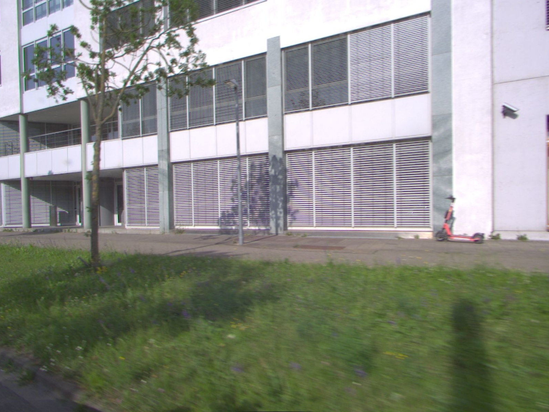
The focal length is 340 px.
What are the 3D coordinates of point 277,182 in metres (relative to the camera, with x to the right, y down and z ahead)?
(0.10, -0.83, 12.15)

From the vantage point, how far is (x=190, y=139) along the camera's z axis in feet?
46.2

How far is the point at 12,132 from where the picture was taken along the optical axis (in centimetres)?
2256

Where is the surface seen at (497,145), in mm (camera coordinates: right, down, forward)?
(6114, -1583, 9233)

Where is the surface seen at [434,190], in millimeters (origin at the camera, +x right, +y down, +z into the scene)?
(4708, -443, 9877)

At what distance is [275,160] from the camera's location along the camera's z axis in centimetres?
1215

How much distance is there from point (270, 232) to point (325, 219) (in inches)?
79.8

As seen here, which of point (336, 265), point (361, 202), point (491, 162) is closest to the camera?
point (336, 265)

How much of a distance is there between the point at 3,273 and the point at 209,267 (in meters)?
4.32

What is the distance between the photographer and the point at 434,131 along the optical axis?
9.87 meters

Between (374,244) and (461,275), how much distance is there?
4381 mm

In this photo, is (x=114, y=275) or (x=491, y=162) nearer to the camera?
(x=114, y=275)

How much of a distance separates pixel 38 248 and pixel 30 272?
3111 millimetres

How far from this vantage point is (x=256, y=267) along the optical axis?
5986 mm

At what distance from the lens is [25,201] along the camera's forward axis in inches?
764

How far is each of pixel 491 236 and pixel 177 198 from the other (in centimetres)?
1164

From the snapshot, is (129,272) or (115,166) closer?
(129,272)

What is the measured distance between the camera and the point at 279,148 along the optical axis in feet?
39.7

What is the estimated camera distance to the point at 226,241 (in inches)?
418

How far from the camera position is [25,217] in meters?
19.4

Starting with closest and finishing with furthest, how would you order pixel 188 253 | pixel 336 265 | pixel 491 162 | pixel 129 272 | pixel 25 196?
pixel 336 265 < pixel 129 272 < pixel 188 253 < pixel 491 162 < pixel 25 196

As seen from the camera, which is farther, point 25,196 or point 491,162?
point 25,196

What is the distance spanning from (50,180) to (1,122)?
4.17 m
